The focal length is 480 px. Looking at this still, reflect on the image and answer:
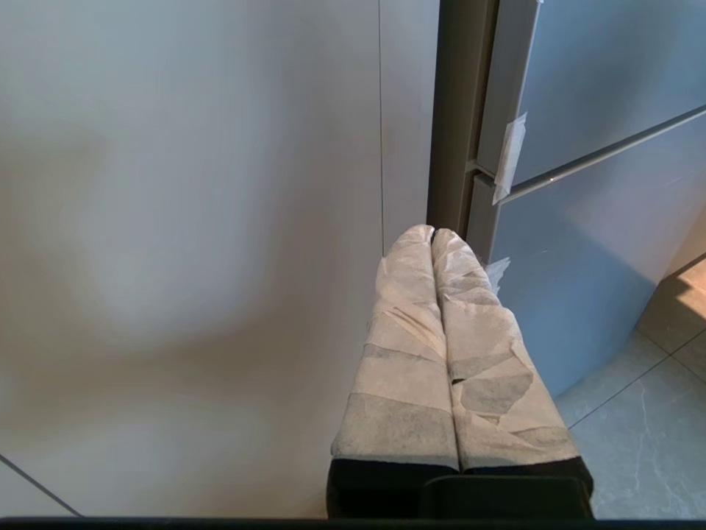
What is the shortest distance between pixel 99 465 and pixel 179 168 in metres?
0.400

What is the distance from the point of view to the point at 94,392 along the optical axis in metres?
0.520

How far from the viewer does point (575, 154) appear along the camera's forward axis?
1.843ft

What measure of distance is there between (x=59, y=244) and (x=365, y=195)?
29.5cm

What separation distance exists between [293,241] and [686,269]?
1497mm

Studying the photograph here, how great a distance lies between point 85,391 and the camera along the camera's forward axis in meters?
0.512

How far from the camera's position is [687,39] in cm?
53.4

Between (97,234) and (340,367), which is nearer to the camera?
(97,234)

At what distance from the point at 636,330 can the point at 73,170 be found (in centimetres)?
144.4

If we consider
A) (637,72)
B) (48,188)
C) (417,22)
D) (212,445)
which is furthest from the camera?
(212,445)

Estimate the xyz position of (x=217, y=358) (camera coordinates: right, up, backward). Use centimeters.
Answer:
(-16.2, -11.1, -58.6)

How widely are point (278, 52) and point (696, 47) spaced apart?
507mm

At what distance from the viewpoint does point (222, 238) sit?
0.482 m

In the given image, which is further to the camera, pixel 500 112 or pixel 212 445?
pixel 212 445

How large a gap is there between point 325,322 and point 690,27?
558 mm

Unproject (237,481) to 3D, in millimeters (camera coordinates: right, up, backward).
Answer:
(-186, -349, -788)

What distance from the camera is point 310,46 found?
16.09 inches

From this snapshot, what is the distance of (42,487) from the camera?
567 mm

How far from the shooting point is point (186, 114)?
0.393 m

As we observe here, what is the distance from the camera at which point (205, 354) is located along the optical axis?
1.869ft

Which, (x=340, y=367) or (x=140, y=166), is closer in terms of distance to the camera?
(x=140, y=166)

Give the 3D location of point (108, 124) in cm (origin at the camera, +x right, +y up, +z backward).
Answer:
(-18.0, 10.4, -36.9)

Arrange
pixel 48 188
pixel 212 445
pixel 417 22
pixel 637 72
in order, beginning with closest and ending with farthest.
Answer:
pixel 48 188, pixel 417 22, pixel 637 72, pixel 212 445
